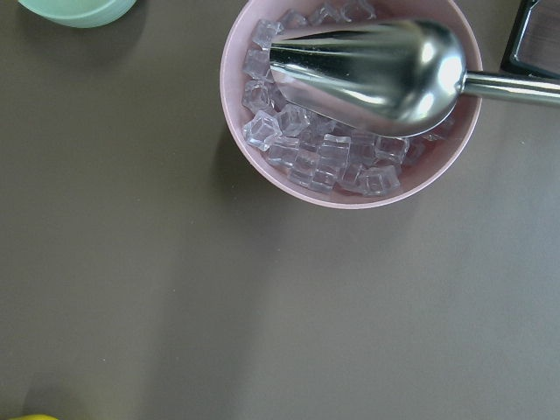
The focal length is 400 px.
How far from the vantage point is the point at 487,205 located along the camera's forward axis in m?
0.389

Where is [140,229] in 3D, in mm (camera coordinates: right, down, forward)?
(-137, 21, 395)

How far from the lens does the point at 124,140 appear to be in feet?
1.318

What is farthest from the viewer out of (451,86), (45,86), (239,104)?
(45,86)

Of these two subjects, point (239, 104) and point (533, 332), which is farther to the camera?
point (533, 332)

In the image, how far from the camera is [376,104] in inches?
12.12

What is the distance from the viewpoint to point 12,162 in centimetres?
40.3

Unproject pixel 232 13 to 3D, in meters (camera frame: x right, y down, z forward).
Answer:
(-0.049, -0.197, 0.409)

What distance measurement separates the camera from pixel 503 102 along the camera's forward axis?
395mm

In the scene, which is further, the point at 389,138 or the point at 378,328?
the point at 378,328

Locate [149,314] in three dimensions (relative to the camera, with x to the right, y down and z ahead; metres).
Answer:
(-0.127, 0.102, 0.390)

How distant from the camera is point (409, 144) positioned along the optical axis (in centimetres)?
33.7

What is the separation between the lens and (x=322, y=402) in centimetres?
37.9

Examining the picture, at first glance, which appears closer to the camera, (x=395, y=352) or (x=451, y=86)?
(x=451, y=86)

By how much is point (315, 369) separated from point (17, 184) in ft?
1.130

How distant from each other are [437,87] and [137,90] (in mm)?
282

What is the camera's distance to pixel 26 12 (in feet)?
1.360

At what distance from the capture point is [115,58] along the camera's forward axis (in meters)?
0.408

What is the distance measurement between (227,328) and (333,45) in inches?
10.52

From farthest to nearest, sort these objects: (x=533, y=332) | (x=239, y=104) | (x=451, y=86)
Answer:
(x=533, y=332) → (x=239, y=104) → (x=451, y=86)

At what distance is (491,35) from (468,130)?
0.169 meters

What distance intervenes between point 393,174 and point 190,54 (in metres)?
0.236

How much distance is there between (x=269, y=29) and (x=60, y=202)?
0.855ft
